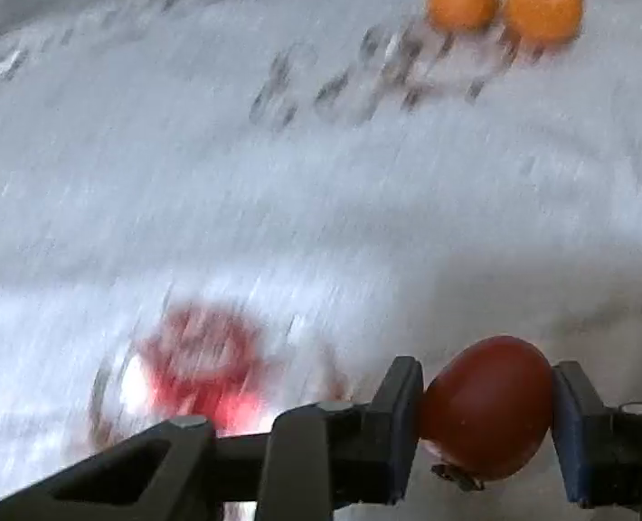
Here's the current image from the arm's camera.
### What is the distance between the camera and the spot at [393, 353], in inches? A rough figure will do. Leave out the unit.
9

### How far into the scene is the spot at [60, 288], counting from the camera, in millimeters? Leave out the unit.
230

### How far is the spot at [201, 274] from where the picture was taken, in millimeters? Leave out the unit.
232

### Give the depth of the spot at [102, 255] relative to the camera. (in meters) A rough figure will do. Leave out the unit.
0.24

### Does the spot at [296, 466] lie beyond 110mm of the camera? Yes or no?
No

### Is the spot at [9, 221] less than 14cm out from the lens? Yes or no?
No

